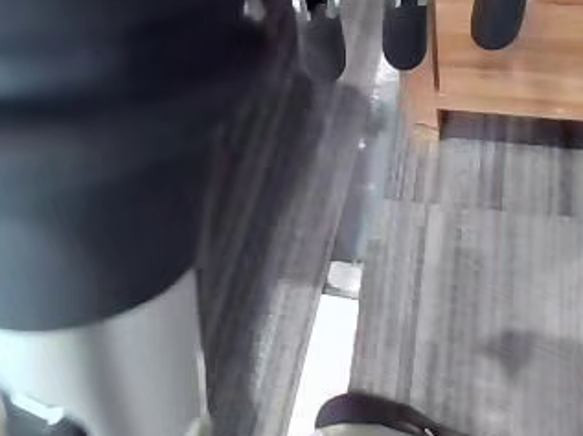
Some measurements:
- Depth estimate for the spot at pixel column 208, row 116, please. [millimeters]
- 75 mm
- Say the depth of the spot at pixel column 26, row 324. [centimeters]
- 8.3 cm
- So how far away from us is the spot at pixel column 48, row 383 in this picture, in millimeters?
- 91 mm
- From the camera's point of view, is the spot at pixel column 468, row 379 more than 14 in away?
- yes
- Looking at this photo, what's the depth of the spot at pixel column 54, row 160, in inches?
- 2.6 in
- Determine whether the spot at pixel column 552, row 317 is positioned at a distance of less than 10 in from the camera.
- no
